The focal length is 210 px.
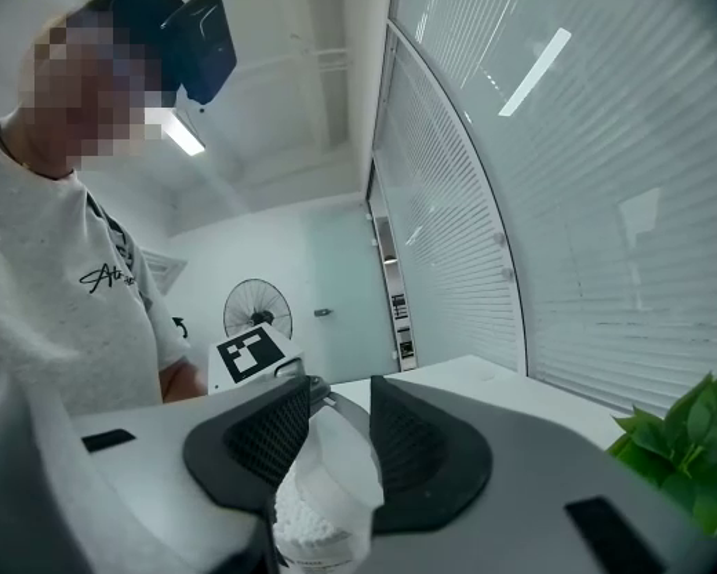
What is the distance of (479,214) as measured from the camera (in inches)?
22.34

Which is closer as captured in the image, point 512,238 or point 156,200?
point 512,238

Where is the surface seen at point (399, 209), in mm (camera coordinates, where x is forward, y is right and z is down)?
(1313, 272, -509)

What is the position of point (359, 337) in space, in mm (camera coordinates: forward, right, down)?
(2357, 11, 575)

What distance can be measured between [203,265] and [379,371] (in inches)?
105.58

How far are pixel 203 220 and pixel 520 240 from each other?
11.206 ft

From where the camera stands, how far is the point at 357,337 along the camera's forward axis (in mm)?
2357

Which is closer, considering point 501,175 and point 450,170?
point 501,175

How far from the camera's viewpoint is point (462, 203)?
63.4 cm

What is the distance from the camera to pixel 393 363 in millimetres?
2354

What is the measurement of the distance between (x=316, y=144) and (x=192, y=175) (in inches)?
76.46

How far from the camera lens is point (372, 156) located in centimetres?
160.5

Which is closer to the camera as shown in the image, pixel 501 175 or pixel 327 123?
pixel 501 175

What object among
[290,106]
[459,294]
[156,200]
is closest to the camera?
[459,294]

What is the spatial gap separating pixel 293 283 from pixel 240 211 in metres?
1.279

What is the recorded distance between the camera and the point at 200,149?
4.785 feet

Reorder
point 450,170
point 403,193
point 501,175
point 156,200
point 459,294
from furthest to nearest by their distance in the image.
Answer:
point 156,200 → point 403,193 → point 459,294 → point 450,170 → point 501,175

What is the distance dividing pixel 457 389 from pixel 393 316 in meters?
1.850

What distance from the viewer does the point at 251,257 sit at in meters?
2.419

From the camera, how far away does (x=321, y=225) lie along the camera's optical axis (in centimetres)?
243.8

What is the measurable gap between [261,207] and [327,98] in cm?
159.1

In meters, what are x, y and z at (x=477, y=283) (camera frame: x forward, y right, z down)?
(0.647, 0.395, -0.009)

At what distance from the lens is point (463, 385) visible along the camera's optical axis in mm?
526
